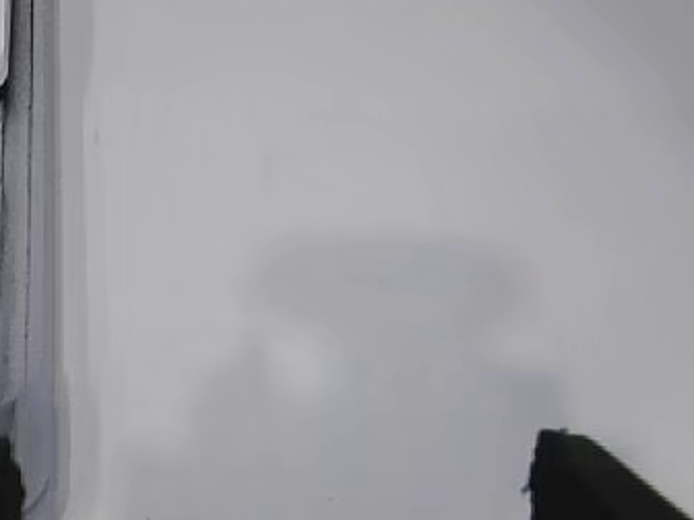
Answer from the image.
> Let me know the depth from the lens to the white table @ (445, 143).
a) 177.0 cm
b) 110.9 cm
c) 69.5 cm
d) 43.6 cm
d) 43.6 cm
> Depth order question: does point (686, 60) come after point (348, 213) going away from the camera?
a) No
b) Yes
b) Yes
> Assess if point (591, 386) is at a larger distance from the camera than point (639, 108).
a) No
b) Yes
a) No
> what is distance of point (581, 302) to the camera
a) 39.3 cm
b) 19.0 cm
a) 39.3 cm
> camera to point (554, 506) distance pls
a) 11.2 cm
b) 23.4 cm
a) 11.2 cm
